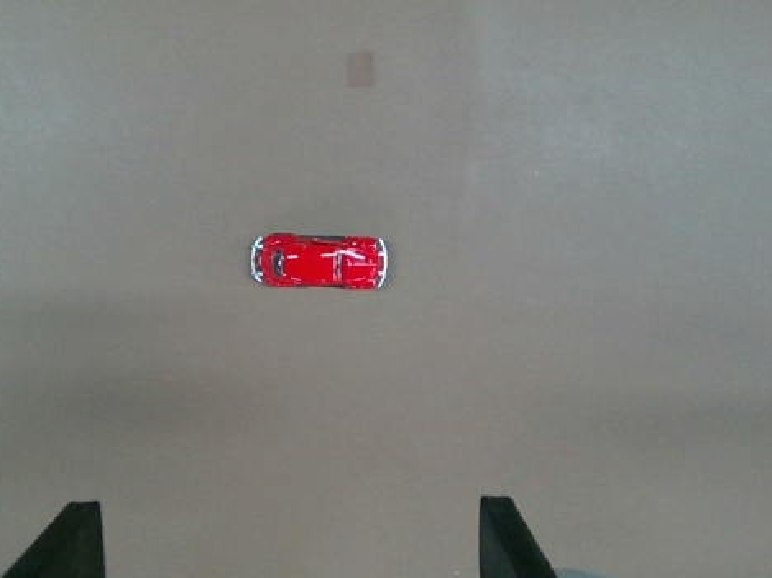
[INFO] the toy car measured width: 4 cm
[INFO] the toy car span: 11 cm
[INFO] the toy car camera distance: 53 cm
